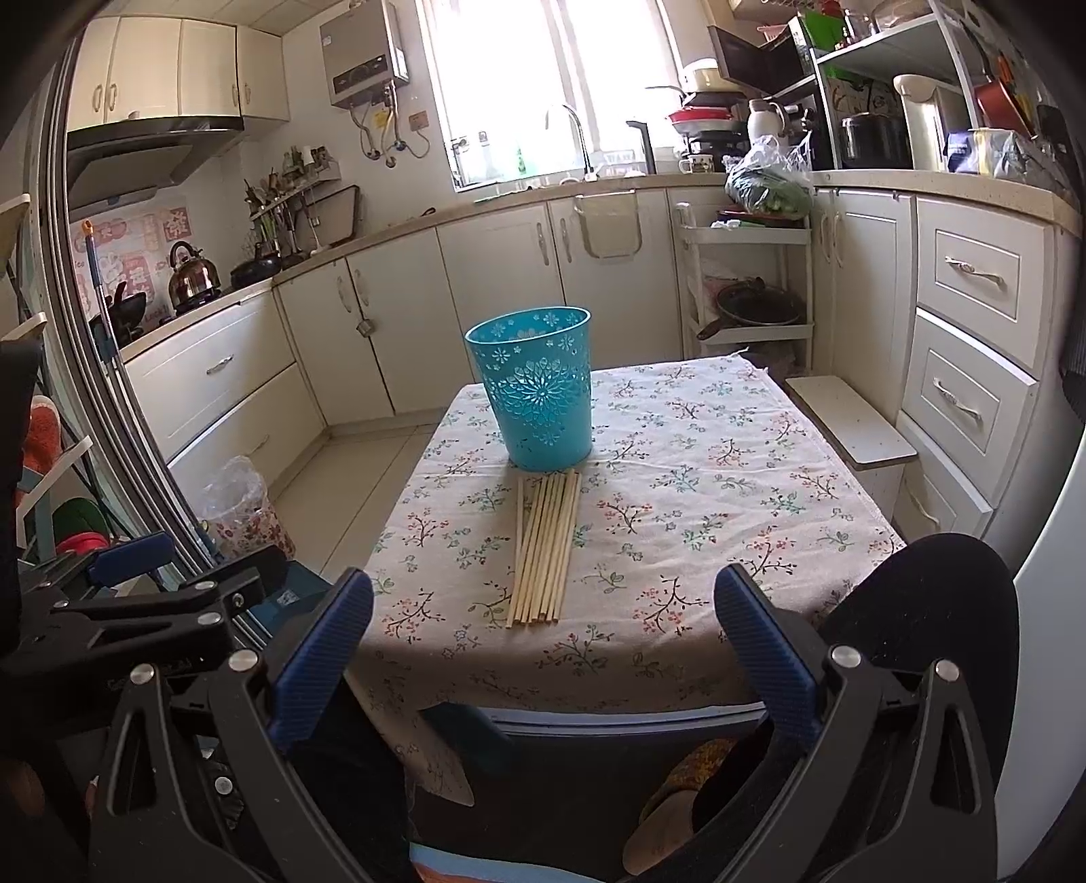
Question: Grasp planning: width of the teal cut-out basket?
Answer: It measures about 11.1cm.

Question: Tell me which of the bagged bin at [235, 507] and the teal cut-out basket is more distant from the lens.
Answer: Farther: the bagged bin

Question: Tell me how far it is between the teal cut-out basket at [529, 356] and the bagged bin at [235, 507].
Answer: roughly 98.6cm

